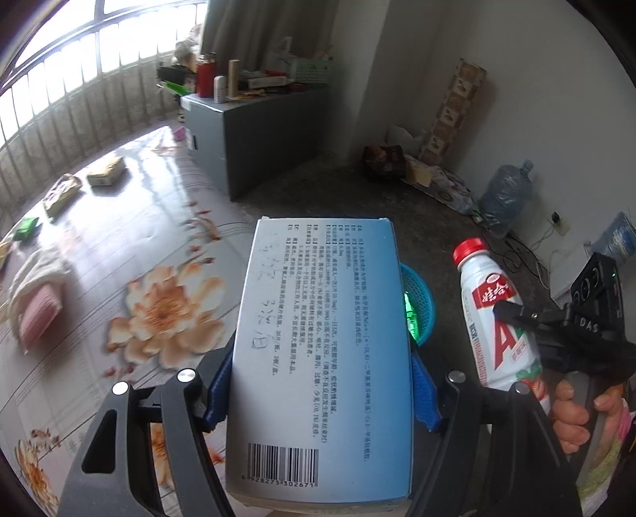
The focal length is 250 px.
The box at (322,350) is how far from the camera? Roughly is fine. Tell me briefly. The box at (322,350) sits about 88mm away.
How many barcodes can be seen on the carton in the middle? There is one barcode.
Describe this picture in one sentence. A black gripper holds up a blue and white carton with printed text in a room with a flower-patterned table, while a hand at the right holds another black device near a white bottle with a red cap.
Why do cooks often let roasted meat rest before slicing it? To keep the juices in
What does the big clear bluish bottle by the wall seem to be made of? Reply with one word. Plastic
